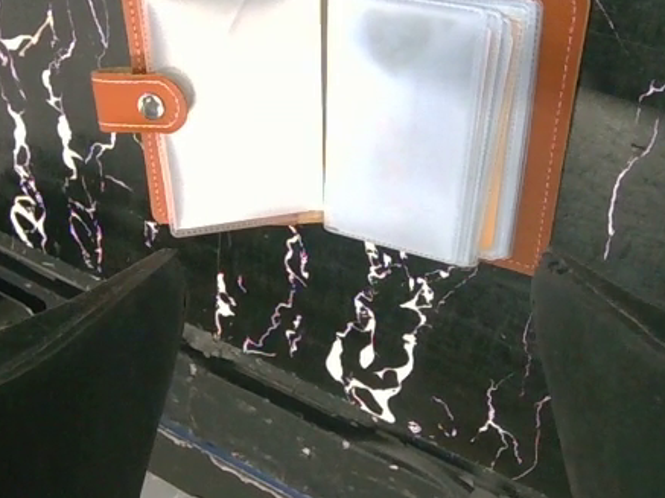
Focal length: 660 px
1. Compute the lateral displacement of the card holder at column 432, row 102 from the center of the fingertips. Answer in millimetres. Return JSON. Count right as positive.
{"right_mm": 25}
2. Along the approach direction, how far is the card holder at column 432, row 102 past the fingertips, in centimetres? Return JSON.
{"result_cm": 7.7}
